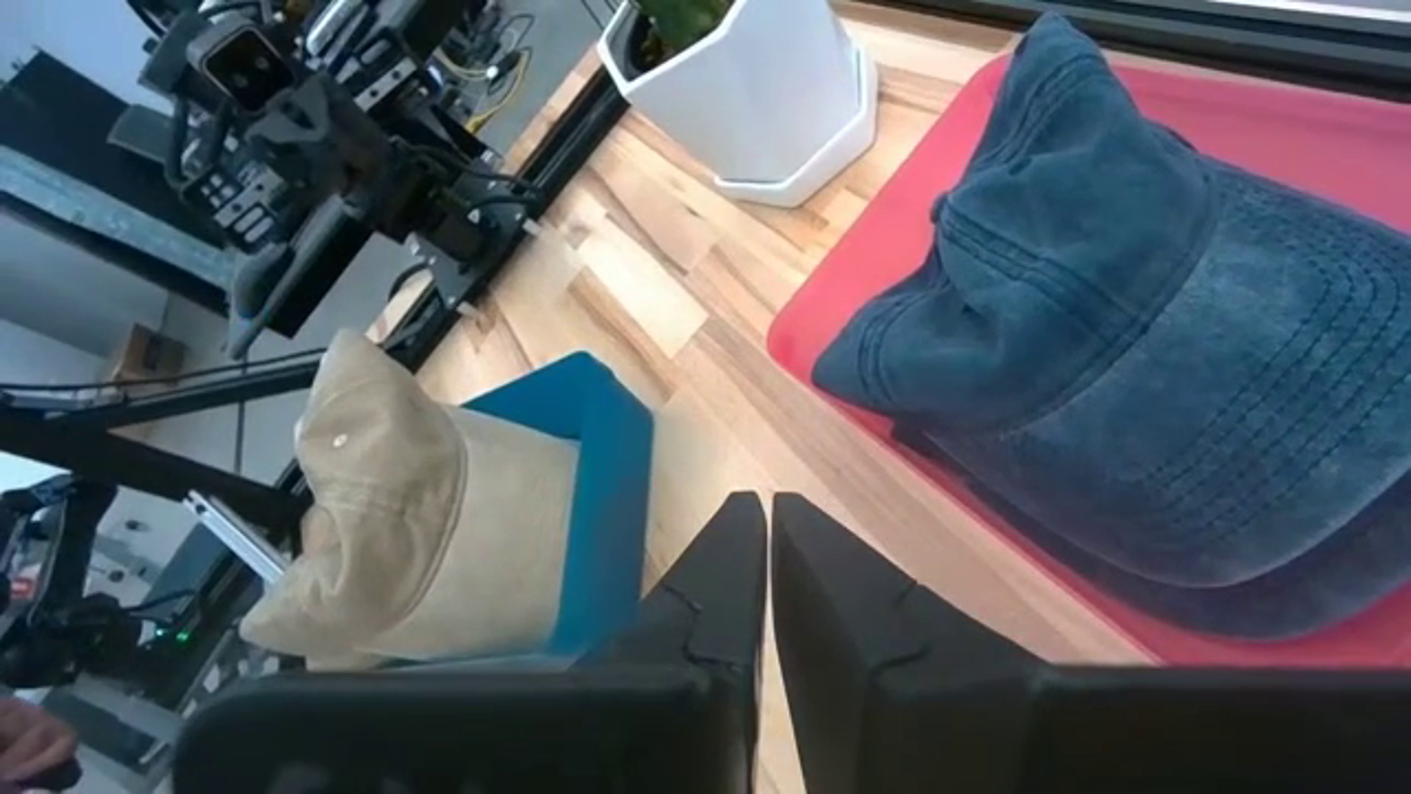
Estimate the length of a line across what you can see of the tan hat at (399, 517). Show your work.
True size ~ 14.4 cm
Edge pixels: (311, 492), (563, 564)
Size in pixels = sqrt((563 - 311)**2 + (564 - 492)**2) = 262 px
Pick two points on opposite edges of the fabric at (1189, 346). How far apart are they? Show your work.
True size ~ 14.9 cm
Edge pixels: (1057, 554), (1290, 190)
Size in pixels = sqrt((1290 - 1057)**2 + (554 - 190)**2) = 432 px
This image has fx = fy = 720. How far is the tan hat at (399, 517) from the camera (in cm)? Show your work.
Depth = focal length * true size / size in pixels = 720 * 14.4 / 262 = 39.6 cm
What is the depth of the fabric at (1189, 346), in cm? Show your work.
Depth = focal length * true size / size in pixels = 720 * 14.9 / 432 = 24.8 cm
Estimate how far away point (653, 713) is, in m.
0.035
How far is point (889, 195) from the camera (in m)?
0.351
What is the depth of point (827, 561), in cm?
8.1
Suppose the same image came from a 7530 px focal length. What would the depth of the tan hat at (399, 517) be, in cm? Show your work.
Depth = focal length * true size / size in pixels = 7530 * 14.4 / 262 = 413.9 cm
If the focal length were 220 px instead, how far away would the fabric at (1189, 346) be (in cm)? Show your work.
Depth = focal length * true size / size in pixels = 220 * 14.9 / 432 = 7.6 cm
